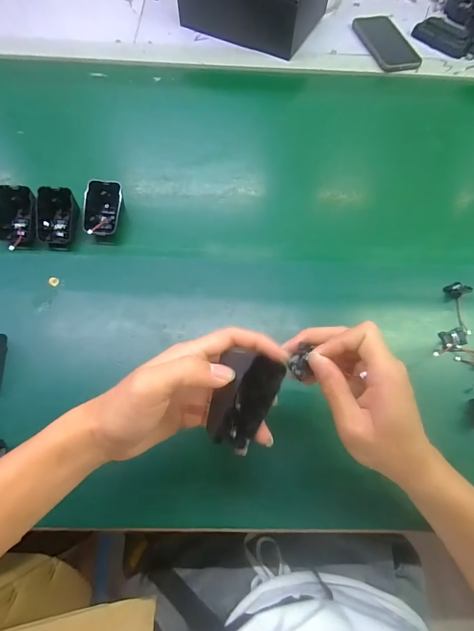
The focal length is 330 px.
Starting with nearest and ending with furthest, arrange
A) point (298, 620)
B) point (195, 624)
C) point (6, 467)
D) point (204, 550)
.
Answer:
point (6, 467)
point (298, 620)
point (195, 624)
point (204, 550)

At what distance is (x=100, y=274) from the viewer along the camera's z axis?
0.41m

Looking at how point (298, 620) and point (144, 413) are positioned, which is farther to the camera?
point (298, 620)

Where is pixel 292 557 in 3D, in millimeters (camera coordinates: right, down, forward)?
(73, 316, 425)

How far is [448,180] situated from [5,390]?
3.158ft

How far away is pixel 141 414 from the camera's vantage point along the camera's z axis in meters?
0.20

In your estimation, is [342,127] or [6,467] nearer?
[6,467]

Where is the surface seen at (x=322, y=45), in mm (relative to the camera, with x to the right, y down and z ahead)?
(159, -501, 606)

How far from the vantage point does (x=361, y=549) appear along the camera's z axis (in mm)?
412

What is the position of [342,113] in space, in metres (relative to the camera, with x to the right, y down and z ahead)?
(0.239, -0.457, 0.737)

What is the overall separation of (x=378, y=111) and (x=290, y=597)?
88.6 cm

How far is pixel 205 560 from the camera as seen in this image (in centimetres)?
43.5

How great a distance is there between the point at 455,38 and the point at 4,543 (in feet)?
3.10

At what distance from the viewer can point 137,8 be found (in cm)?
64.5

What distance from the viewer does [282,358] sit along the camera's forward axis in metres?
0.24

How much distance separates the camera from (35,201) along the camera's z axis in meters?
0.41

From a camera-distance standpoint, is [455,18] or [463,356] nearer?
[463,356]

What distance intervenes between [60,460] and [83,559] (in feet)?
1.10

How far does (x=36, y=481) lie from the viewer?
0.20 m

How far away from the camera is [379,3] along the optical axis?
68.1 cm

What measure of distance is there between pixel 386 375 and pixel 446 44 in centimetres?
72.7

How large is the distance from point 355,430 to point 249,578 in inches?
12.73

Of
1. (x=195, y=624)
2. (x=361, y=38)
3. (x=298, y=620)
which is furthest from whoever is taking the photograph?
(x=361, y=38)
